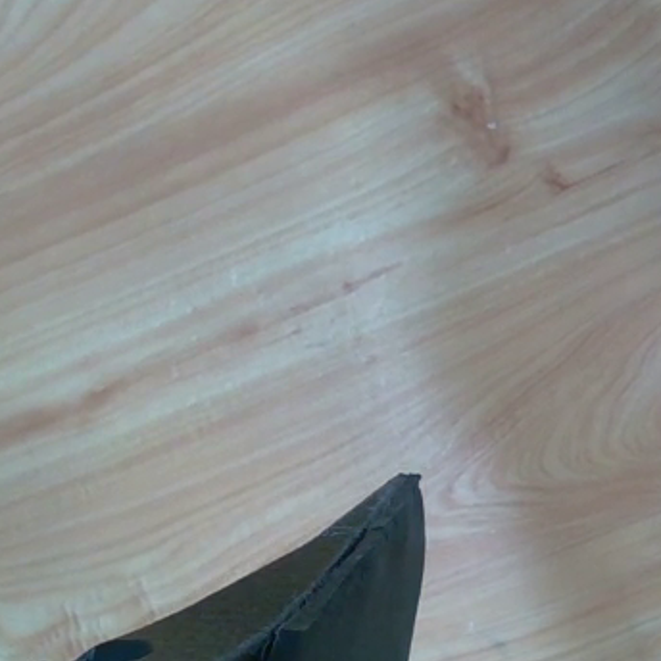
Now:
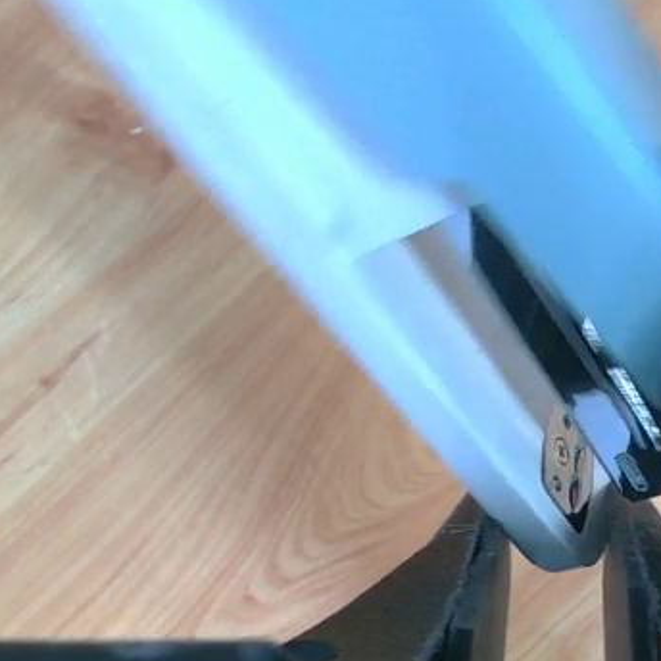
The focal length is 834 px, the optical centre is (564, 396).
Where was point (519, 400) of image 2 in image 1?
moved
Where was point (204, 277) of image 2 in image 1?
[493, 251]
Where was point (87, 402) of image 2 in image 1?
[370, 312]
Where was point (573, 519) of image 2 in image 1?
moved
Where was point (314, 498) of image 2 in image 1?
[502, 448]
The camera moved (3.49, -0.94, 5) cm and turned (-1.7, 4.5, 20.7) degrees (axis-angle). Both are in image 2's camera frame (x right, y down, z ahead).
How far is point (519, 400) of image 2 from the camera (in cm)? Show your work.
In image 1: it moved, so can't triangulate
Estimated depth ≈ 10.4 cm
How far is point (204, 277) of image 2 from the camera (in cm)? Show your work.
In image 1: (493, 251)
Lens distortion: small
Corrected for the turn = (493, 251) rotated by (1.7, -4.5, -20.7) degrees = (375, 271)
Shift in x = 375 - 204 = 171 px
Pixels from centre = 375 - 564 = -189 px
Depth = (focal length * move right - pixels from centre * move ahead) / shift = (834 * 3.49 - (-189) * 5) / 171 = (2910.66 - (-945)) / 171 = 3855.66 / 171 = 22.5 cm
